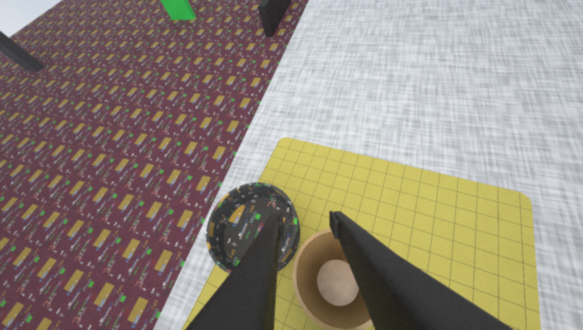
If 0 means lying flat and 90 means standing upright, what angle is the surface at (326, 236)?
Approx. 82 deg.
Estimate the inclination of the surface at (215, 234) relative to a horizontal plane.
Approx. 88 deg.
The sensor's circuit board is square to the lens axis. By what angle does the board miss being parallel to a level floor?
Approx. 32 deg.
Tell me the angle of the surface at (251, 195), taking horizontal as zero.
Approx. 86 deg.
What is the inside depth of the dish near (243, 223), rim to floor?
Approx. 3.9 centimetres.
